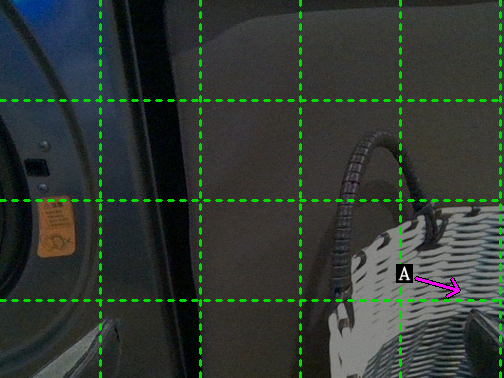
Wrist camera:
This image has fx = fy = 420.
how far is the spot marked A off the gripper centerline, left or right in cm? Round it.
right 19

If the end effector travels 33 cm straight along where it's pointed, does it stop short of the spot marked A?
no

